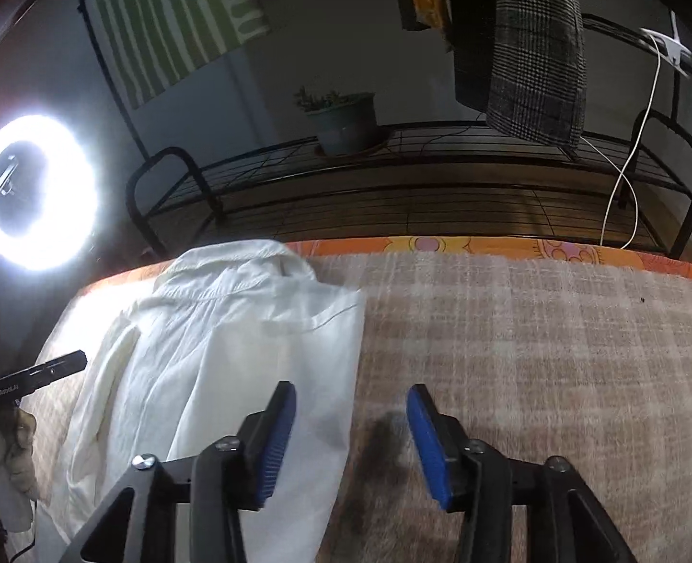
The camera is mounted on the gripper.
[request] Can you tell me which is farther away, the surface at (340, 106) or the surface at (490, 449)?
[reply] the surface at (340, 106)
[request] am i right that the surface at (388, 62) is further from camera than the surface at (458, 134)
[reply] yes
[request] what depth is the surface at (330, 543) at
[reply] around 9.1 centimeters
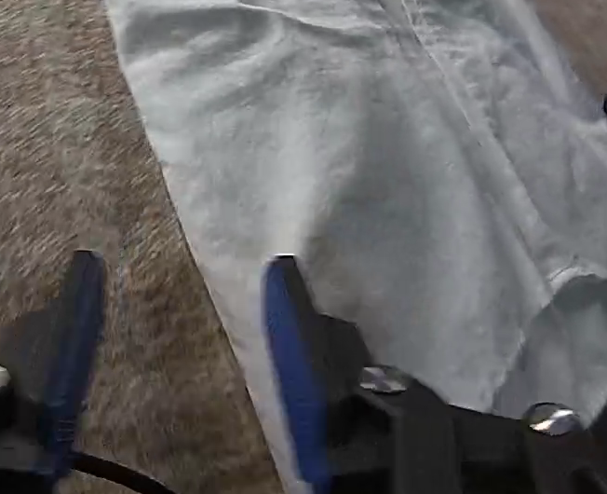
[request] Can you tell me which is farther away, the surface at (113, 352) or the surface at (352, 384)?
[reply] the surface at (113, 352)
[request] am i right that the surface at (155, 390) is further from camera than the surface at (78, 394)
[reply] yes
[request] what depth is the surface at (140, 472) at
[reply] around 11.9 centimeters
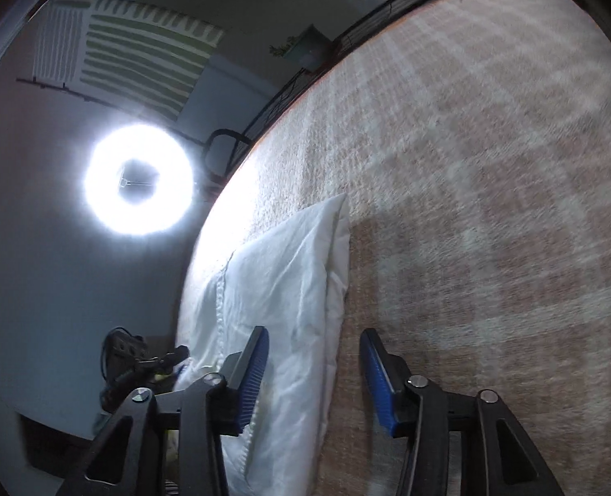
[request] Can you tell me which is farther away, the surface at (299, 415) or the surface at (377, 164)?
[reply] the surface at (377, 164)
[request] am i right that the surface at (315, 325) is further from camera than the surface at (95, 247)
[reply] no
[request] what depth is the surface at (416, 334) at
[reply] around 9.4 centimeters
